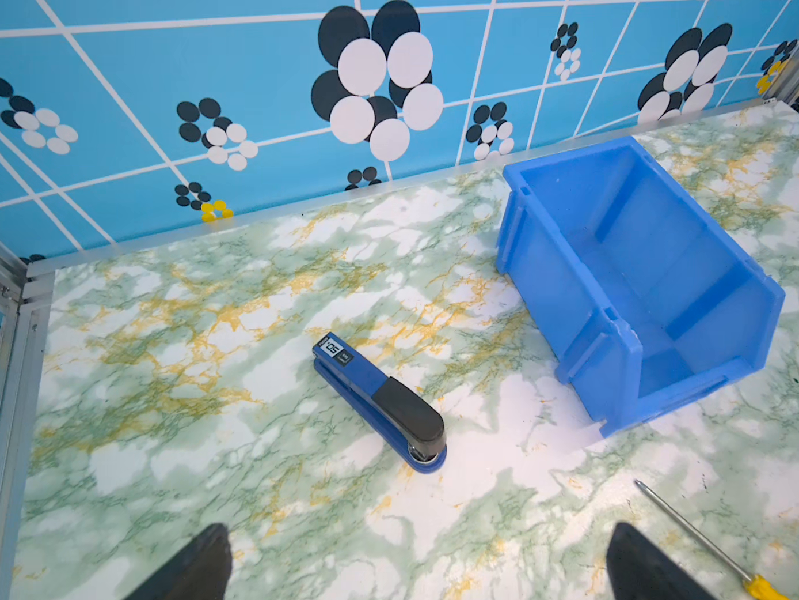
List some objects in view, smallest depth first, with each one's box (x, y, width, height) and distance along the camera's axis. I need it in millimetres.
1. blue stapler: [313, 333, 134, 140]; 300 mm
2. blue plastic bin: [497, 137, 287, 300]; 429 mm

